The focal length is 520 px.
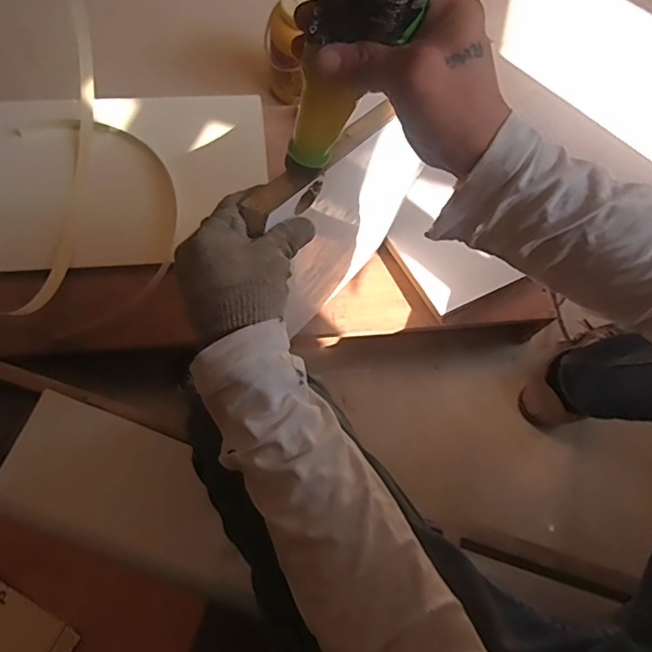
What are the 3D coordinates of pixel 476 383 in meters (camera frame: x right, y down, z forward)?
(0.270, 0.102, 0.984)

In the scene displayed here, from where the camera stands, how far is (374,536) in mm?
329

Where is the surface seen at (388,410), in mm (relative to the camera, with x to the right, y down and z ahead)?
(110, 148, 956)

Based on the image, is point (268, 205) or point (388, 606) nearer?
point (388, 606)

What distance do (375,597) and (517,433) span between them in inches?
28.52

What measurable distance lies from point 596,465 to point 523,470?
11.5 cm

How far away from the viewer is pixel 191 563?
1.699ft

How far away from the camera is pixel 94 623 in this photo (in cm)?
47.7

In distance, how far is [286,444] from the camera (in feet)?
1.075

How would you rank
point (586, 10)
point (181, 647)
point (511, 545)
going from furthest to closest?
1. point (586, 10)
2. point (511, 545)
3. point (181, 647)

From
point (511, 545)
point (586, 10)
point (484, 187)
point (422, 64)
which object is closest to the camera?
point (422, 64)

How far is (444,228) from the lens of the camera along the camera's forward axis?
0.351 m

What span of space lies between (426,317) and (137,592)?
55.8 centimetres

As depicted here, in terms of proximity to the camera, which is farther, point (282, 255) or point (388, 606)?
point (282, 255)

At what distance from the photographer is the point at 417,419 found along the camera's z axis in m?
0.964

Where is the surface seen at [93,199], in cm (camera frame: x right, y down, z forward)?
(-39.0, -21.2, 82.8)

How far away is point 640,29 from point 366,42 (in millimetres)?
1584

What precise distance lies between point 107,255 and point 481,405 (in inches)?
27.44

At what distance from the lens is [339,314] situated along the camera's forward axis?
2.769 feet

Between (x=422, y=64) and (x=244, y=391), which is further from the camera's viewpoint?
(x=244, y=391)

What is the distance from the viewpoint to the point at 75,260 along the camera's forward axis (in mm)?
774

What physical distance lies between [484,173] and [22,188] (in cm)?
82.5

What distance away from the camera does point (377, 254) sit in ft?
2.916
